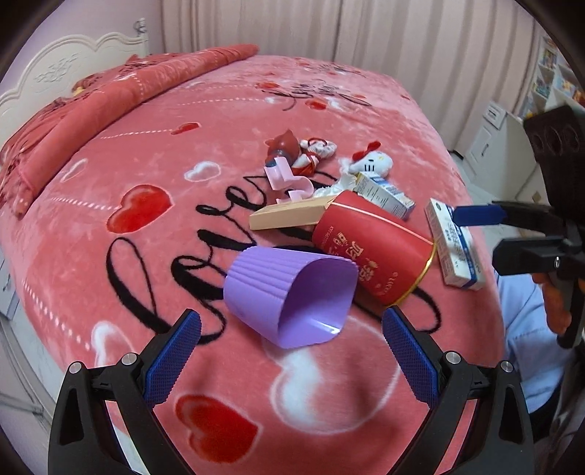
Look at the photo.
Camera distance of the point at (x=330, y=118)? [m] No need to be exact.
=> 0.40
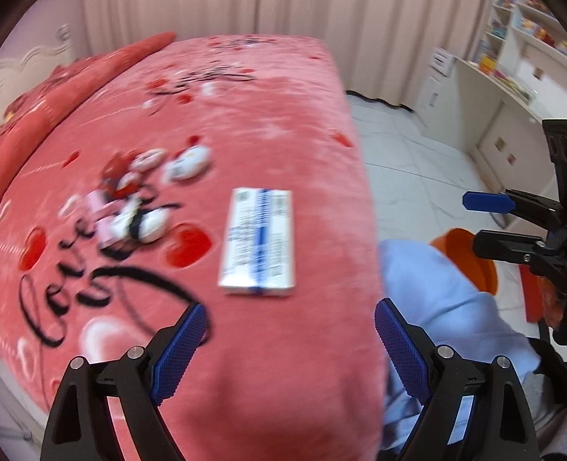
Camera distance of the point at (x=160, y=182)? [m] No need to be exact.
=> 0.28
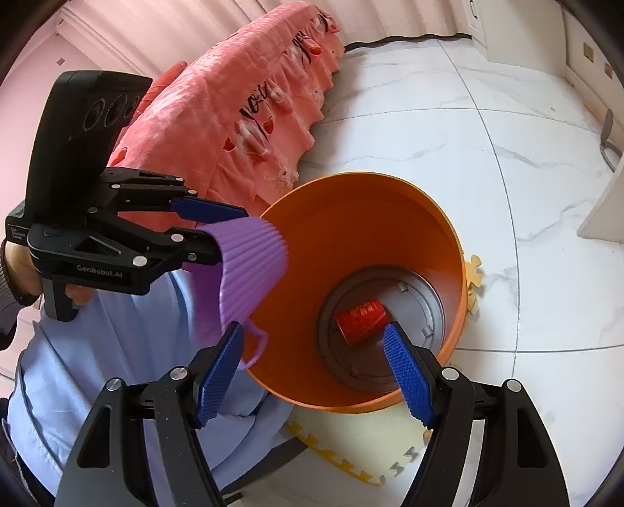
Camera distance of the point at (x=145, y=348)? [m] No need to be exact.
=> 0.20
